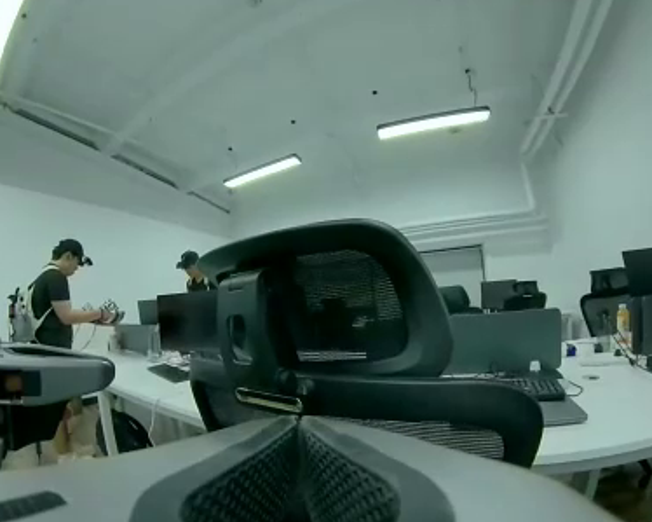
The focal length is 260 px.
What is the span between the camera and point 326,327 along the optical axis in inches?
10.37

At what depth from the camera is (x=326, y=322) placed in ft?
0.864

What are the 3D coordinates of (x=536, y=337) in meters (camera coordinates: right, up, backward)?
(0.830, -0.281, -0.875)

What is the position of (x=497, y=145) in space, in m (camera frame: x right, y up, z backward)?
(2.547, 1.717, -3.467)

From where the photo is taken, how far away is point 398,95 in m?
2.999

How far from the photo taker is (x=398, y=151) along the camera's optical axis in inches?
156.77

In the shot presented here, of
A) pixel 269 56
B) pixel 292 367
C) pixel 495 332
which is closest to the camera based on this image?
pixel 292 367

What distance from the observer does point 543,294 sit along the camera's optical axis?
2.663m

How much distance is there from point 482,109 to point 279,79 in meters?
2.174

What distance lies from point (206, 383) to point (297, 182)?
14.977 ft

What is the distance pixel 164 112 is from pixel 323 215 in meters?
2.820

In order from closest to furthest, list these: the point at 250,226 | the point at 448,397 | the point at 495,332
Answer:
the point at 448,397 → the point at 495,332 → the point at 250,226

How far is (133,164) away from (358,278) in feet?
15.159

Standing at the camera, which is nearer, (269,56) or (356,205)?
(269,56)

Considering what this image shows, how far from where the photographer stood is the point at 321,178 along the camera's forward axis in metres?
4.471

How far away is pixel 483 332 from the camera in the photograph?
96.8 centimetres

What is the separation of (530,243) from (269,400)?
442.3 centimetres

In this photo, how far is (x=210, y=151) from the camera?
370.5 cm

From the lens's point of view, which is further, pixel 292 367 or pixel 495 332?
pixel 495 332

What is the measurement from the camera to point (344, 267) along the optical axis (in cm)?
25.6

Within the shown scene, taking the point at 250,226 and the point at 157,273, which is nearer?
the point at 157,273

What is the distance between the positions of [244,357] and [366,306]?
132 mm

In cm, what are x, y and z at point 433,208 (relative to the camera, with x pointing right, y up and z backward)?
(159.8, 78.7, -382.4)
